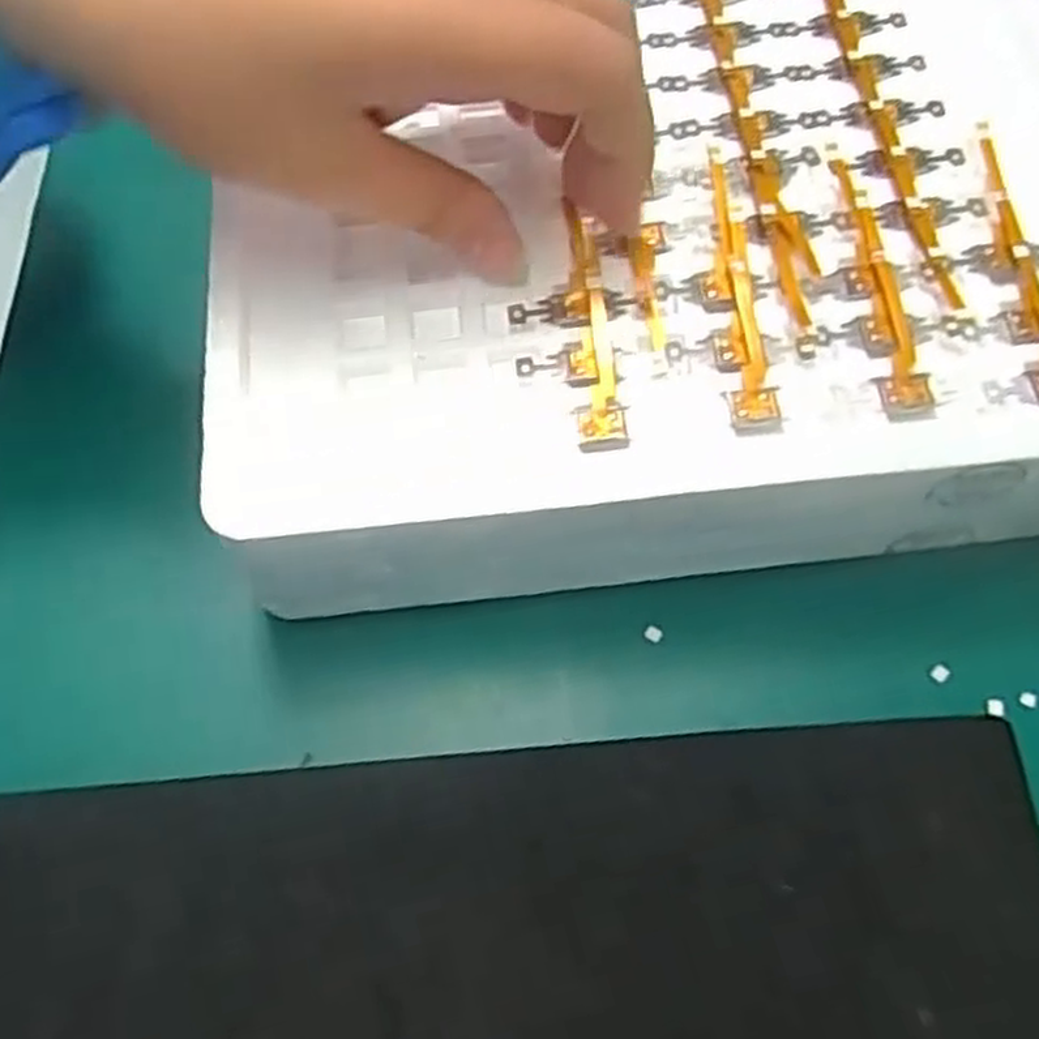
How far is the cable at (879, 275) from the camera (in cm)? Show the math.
Opposite edges: (834, 157), (912, 418)
Actual size: about 6.5 cm
Apparent size = sqrt((912 - 834)^2 + (418 - 157)^2) = 272 px
Focal length: about 990 px
Distance = focal length * actual size / apparent size = 990 * 6.5 / 272 = 23.7 cm
